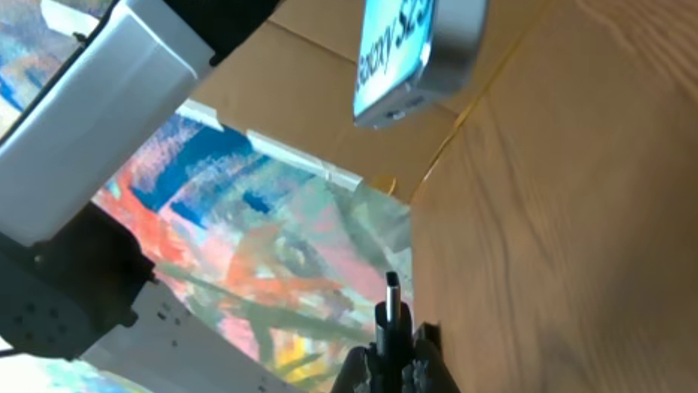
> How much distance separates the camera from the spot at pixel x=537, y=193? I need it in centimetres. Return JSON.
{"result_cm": 53.1}
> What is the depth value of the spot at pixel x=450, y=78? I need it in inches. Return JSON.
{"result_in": 2.5}
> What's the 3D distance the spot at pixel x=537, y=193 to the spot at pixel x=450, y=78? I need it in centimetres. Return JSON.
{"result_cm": 50.7}
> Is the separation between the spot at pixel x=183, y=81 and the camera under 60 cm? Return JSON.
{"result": true}
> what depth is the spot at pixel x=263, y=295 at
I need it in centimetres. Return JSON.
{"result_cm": 116.6}
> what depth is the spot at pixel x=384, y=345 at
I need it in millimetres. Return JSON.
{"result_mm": 90}
